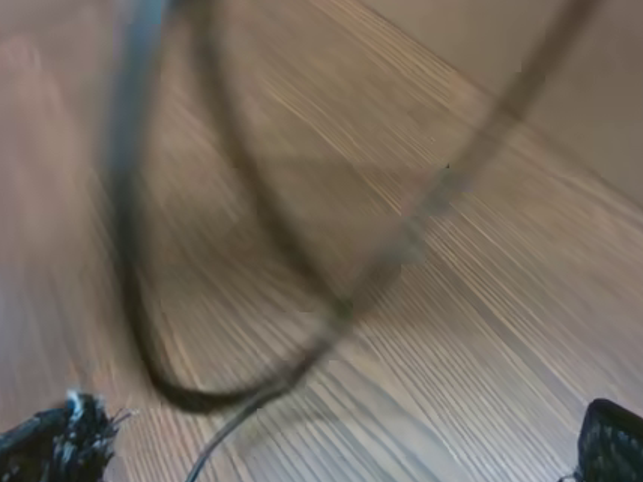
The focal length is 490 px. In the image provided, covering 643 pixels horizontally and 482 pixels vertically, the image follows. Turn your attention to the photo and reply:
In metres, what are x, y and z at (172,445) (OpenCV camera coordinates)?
(-0.106, 0.146, 0.351)

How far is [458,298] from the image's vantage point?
1.239ft

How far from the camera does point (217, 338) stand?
0.391 metres

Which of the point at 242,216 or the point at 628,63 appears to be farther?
the point at 242,216

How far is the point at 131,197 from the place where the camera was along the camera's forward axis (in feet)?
1.606

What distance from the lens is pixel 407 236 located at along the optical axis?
41.7 centimetres

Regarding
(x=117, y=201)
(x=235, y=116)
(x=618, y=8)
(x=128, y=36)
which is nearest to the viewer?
(x=618, y=8)

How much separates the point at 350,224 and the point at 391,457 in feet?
0.639

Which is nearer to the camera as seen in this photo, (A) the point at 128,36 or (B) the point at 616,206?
(B) the point at 616,206

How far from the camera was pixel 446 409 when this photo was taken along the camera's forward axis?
1.095ft

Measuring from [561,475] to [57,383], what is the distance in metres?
0.373

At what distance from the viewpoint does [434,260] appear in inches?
15.74

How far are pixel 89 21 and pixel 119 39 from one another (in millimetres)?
77

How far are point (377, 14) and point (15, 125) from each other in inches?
17.66

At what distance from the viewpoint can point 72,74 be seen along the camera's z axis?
0.621 m

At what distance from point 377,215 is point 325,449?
0.200 m

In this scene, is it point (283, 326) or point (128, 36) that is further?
point (128, 36)

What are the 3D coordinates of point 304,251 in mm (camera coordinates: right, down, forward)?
(-14, 9, 424)

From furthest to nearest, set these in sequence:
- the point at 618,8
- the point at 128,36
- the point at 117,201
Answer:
the point at 128,36, the point at 117,201, the point at 618,8

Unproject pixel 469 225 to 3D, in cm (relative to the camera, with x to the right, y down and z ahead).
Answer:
(12.8, -1.3, 41.3)

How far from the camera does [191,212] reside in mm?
467

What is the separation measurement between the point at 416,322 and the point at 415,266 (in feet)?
0.161

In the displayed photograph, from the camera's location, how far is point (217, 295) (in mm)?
413
